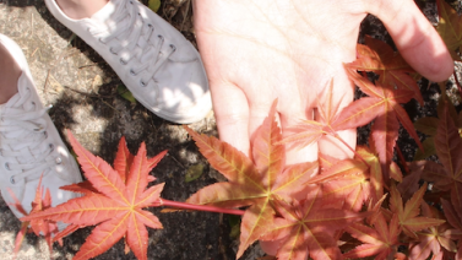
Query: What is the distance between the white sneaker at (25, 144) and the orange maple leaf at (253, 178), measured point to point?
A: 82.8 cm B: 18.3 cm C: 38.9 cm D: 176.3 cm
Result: C
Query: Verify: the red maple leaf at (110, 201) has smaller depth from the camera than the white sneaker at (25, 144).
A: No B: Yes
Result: B
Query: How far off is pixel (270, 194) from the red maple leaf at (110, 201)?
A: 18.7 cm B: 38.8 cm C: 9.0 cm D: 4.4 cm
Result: C
